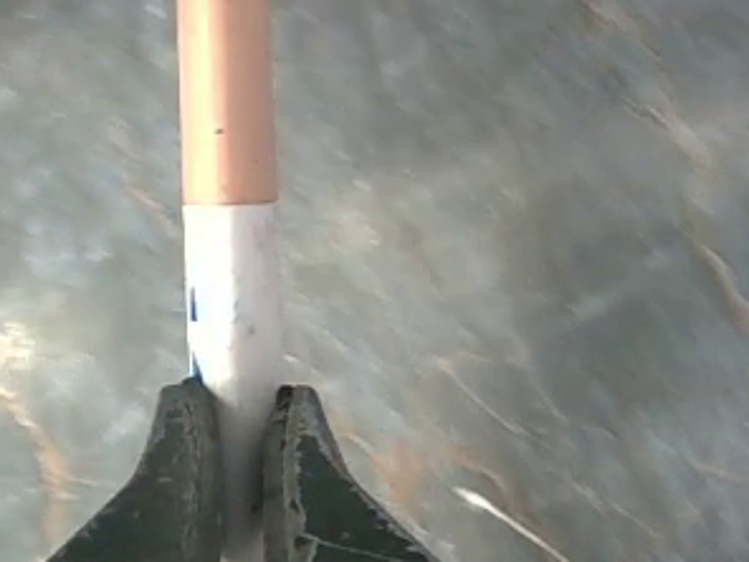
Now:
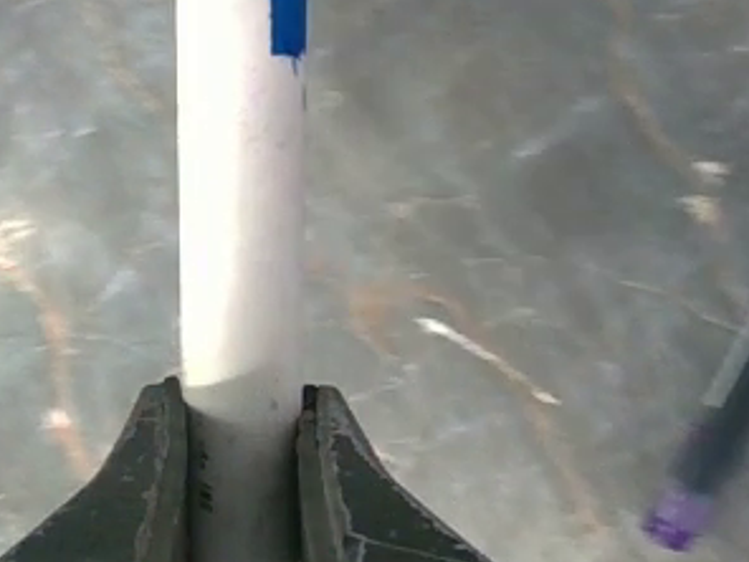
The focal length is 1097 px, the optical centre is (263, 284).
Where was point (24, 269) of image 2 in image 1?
[24, 402]
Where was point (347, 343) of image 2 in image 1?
hidden
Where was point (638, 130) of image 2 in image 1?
[719, 292]
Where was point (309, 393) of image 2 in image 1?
on the gripper
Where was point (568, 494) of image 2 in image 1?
out of view
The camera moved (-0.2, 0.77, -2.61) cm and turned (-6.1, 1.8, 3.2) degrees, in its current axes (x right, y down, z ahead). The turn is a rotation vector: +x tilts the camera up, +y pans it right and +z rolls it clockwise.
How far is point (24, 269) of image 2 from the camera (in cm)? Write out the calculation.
Match in image 1: (24, 402)
Lens distortion: small
With the camera's turn undone = (24, 402) rotated by (6.1, -1.8, -3.2) degrees = (-7, 299)
Parallax in x = -7 - 24 = -31 px
Pixels from centre = -7 - 263 = -270 px
Depth = (focal length · move right - pixels from centre · move ahead) / parallax = (1097 · (-0.2) - (-270) · (-2.61)) / (-31) = (-219.4 - 704.7) / (-31) = -924.1 / (-31) = 29.8 cm
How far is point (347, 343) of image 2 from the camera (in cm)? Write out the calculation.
Match in image 1: hidden, so can't triangulate
Depth ≈ 24.9 cm
